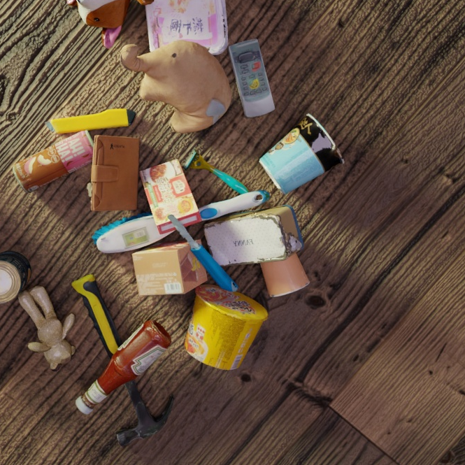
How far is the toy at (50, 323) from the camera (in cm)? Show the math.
Edges: (38, 285), (54, 370)
True span parallel to the image plane ≈ 15.4 cm
Apparent span = √((54 - 38)² + (370 - 285)²) = 86 px
Focal length ≈ 640 px
Depth = focal length × true span / apparent span = 640 × 15.4 / 86 = 114.6 cm
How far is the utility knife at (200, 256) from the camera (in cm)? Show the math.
Edges: (168, 216), (234, 291)
True span parallel to the image plane ≈ 17.2 cm
Apparent span = √((234 - 168)² + (291 - 216)²) = 100 px
Depth = focal length × true span / apparent span = 640 × 17.2 / 100 = 110.1 cm
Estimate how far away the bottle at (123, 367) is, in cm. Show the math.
Edges: (163, 326), (79, 411)
True span parallel to the image plane ≈ 21.1 cm
Apparent span = √((163 - 79)² + (411 - 326)²) = 120 px
Depth = focal length × true span / apparent span = 640 × 21.1 / 120 = 112.5 cm
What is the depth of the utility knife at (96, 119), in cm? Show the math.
Edges: (46, 126), (134, 115)
True span parallel to the image plane ≈ 15.8 cm
Apparent span = √((134 - 46)² + (126 - 115)²) = 89 px
Depth = focal length × true span / apparent span = 640 × 15.8 / 89 = 113.6 cm
